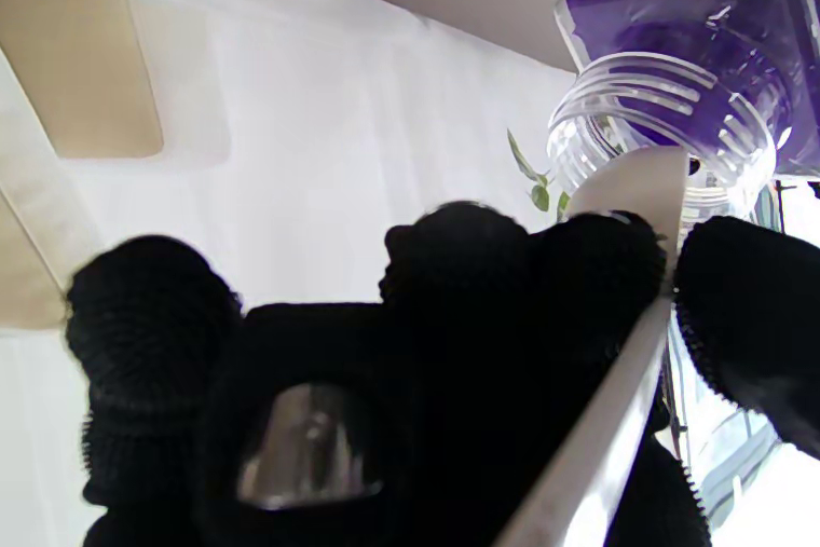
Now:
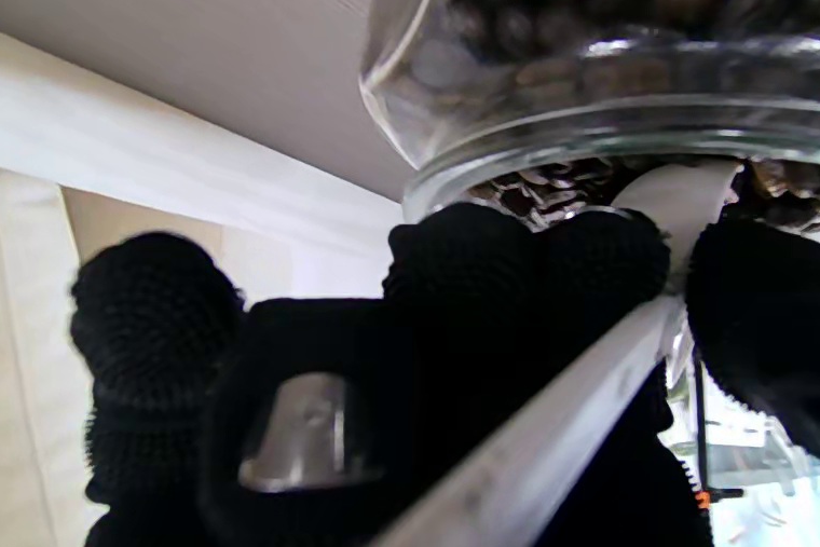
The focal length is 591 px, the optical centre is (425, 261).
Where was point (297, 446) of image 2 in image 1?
moved
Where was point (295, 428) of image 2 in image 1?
moved
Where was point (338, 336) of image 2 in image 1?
on the gripper
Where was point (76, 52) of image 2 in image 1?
out of view
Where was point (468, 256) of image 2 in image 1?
on the gripper
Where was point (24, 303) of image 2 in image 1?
out of view
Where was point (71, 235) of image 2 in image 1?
out of view
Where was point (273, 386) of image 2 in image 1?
on the gripper
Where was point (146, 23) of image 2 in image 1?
out of view
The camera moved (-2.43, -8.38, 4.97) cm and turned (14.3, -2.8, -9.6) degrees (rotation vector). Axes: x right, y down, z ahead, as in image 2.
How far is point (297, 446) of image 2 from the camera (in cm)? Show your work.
Match in image 1: it moved, so can't triangulate
Depth by eye ≈ 5.7 cm
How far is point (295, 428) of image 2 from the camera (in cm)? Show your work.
Match in image 1: it moved, so can't triangulate
Depth by eye ≈ 5.8 cm
